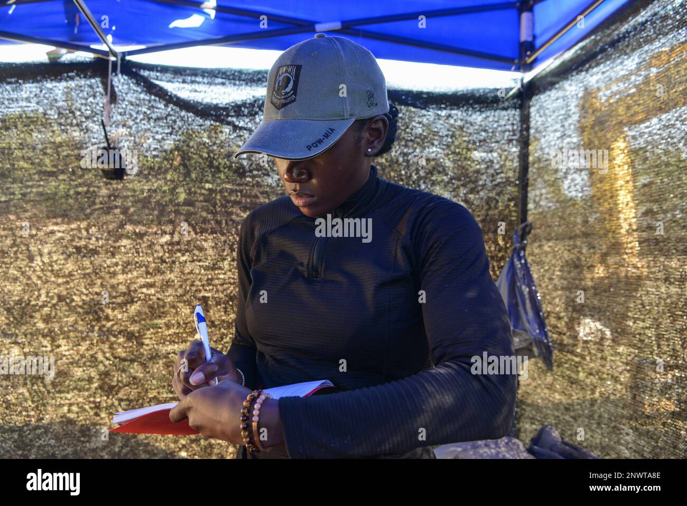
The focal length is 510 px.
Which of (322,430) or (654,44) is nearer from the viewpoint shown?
(322,430)

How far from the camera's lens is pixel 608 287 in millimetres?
3297

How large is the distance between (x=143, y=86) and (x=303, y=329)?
3.05 m

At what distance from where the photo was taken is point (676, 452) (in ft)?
8.89

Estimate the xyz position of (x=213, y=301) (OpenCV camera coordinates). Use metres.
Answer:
(-0.96, 0.36, 3.75)

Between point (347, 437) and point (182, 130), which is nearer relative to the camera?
point (347, 437)

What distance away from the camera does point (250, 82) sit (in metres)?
3.84

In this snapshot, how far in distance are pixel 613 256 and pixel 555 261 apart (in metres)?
0.62

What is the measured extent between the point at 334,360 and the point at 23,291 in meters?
3.06

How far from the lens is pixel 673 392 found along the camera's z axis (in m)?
2.77

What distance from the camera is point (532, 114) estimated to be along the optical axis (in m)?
4.08

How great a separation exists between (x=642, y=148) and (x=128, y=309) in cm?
350

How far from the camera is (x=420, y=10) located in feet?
11.3

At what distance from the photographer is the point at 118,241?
3602 millimetres

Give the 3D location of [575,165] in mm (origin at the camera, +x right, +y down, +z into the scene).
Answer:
(1659, -624, 3652)

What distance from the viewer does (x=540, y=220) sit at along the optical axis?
13.3 feet

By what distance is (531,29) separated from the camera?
145 inches

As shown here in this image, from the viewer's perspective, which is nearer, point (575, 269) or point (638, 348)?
point (638, 348)

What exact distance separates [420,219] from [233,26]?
2.78 meters

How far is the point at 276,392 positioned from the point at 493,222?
3359mm

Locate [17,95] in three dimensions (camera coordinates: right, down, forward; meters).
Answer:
(-2.26, -1.09, 3.54)
